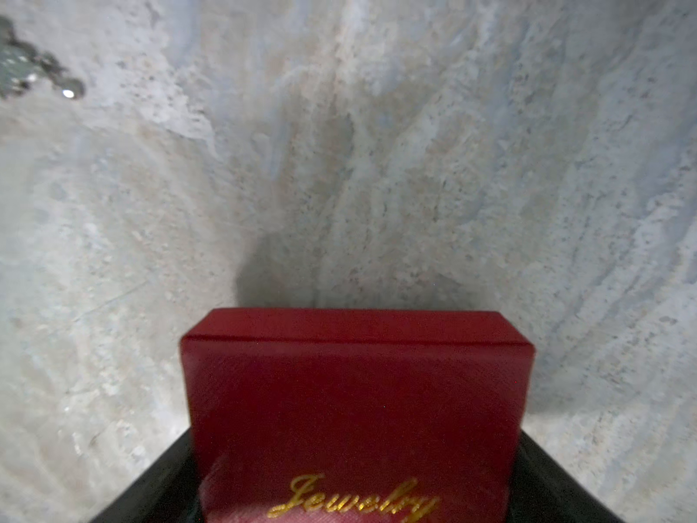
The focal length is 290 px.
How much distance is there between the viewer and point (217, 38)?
0.077 meters

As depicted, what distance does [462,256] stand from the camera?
90 mm

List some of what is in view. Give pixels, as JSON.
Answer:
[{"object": "shut red box", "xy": [357, 398]}]

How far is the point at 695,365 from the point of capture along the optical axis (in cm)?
9.7

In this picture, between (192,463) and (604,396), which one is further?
(604,396)

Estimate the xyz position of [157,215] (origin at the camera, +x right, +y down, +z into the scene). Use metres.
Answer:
(-0.057, -0.013, 0.088)

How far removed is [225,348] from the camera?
0.065 m

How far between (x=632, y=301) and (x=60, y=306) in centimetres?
18.3

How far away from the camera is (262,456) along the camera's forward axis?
0.231 feet

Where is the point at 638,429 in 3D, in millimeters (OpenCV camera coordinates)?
(102, 55, 103)

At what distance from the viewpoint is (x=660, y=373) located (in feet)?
0.323

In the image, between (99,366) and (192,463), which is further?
(99,366)

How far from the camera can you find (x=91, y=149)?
0.084 m

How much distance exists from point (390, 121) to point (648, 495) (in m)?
0.158

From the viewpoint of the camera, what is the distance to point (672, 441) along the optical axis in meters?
0.105

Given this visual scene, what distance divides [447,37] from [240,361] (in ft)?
0.298

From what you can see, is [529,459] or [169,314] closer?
[529,459]

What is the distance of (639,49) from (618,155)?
2.5 cm
